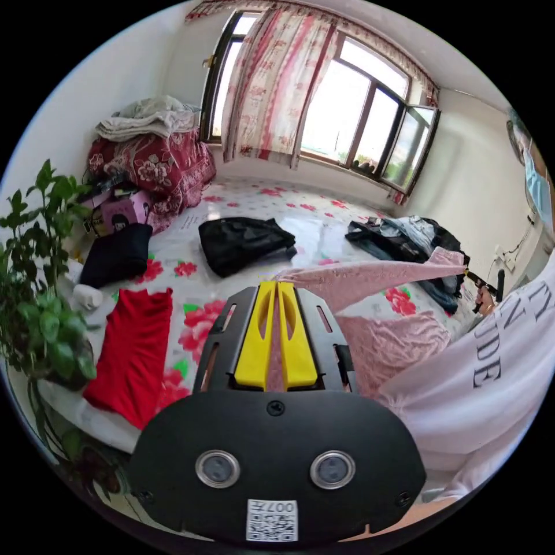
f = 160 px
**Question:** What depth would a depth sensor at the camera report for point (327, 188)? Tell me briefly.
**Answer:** Looking through the camera, point (327, 188) is about 162.8 centimetres away.

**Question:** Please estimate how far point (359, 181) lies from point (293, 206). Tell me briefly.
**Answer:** Point (293, 206) lies at a distance from point (359, 181) of about 120.7 centimetres.

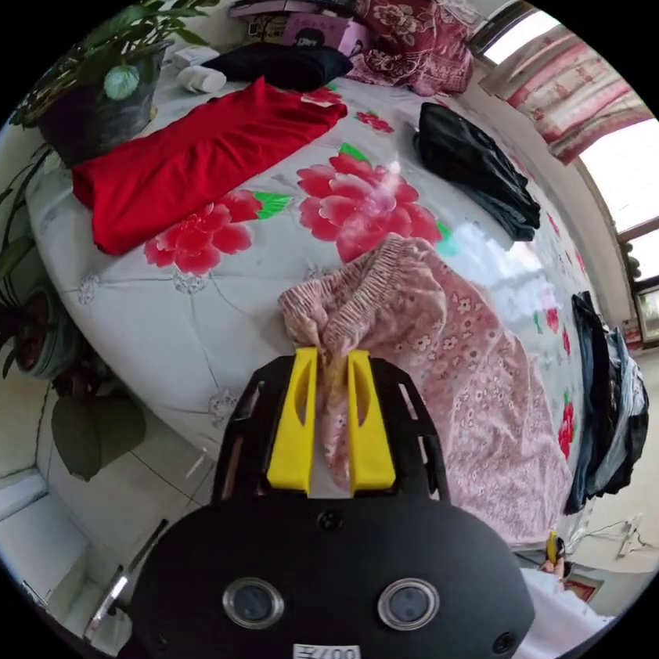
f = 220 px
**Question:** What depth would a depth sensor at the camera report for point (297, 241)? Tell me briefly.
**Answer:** Looking through the camera, point (297, 241) is about 20.1 centimetres away.

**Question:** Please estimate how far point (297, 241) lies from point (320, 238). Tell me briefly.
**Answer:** Point (320, 238) lies at a distance from point (297, 241) of about 2.3 centimetres.

